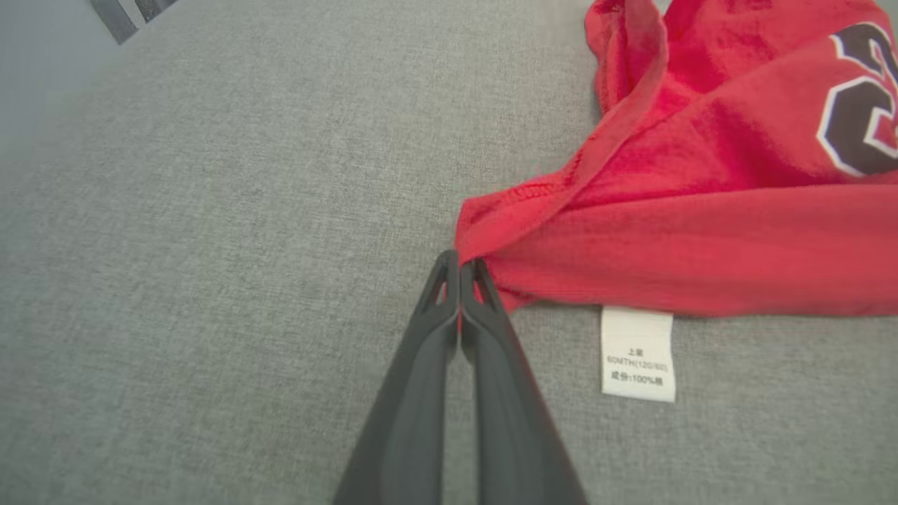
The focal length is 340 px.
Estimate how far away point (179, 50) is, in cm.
20.4
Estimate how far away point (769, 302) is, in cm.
12.5
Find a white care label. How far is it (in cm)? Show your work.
Location: (637, 360)
Endpoints: (638, 310), (638, 398)
Size in the image = 398 − 310 = 88 px
Real size ≈ 3.1 cm
Distance = focal length × real size / size in the image = 340 × 3.1 / 88 = 12.0 cm
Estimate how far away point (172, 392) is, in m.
0.11
